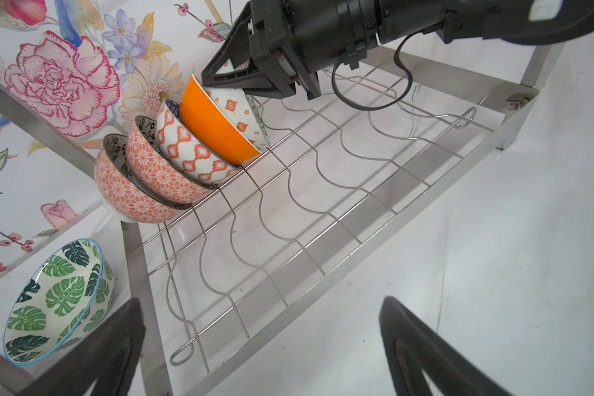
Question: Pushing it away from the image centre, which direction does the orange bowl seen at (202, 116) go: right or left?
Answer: left

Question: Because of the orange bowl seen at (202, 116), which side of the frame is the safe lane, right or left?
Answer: right

